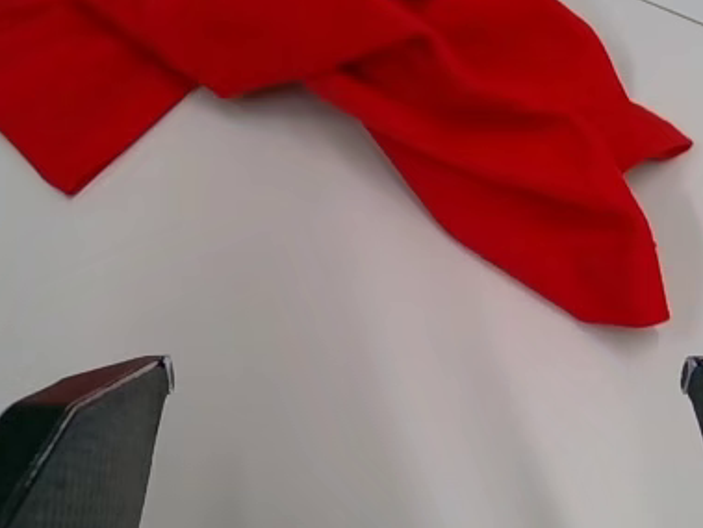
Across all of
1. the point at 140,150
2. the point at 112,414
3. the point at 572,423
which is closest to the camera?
the point at 112,414

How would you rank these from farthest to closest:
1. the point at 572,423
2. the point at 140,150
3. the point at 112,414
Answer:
1. the point at 140,150
2. the point at 572,423
3. the point at 112,414

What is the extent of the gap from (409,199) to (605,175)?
65 millimetres

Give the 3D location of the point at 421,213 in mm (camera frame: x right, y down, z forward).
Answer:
(23, -17, 241)

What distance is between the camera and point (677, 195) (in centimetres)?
22.2

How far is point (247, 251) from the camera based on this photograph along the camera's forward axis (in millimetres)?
249

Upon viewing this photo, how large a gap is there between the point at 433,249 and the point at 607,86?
80 millimetres

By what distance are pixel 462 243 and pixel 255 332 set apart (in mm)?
71

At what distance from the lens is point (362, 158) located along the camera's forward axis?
10.20 inches

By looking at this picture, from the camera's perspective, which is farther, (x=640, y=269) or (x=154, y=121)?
(x=154, y=121)

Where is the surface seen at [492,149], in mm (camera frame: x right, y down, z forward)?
(45, -37, 230)

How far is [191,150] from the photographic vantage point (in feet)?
0.927

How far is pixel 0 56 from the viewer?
319 mm

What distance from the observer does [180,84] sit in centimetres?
29.5

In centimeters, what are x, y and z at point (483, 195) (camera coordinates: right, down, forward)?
(4.1, -2.2, 22.7)

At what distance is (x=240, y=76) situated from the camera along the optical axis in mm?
273

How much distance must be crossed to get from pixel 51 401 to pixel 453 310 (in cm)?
15.5

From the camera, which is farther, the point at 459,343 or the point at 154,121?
the point at 154,121

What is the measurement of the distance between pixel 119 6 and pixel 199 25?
0.151 ft

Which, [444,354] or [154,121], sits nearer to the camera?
[444,354]

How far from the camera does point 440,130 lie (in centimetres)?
23.9

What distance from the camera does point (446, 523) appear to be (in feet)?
0.600
